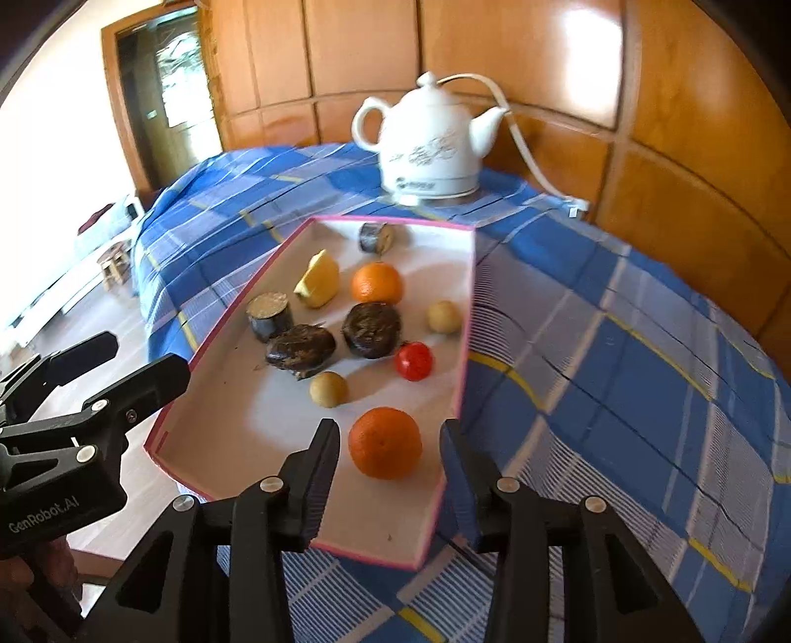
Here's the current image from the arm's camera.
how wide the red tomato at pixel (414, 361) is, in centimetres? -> 2.6 cm
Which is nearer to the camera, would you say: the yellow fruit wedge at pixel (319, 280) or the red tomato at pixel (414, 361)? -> the red tomato
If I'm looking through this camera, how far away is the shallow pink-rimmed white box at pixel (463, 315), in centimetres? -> 21.8 cm
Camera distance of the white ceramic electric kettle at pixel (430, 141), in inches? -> 12.6 in
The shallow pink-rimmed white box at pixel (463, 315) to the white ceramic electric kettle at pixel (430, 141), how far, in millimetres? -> 259 mm
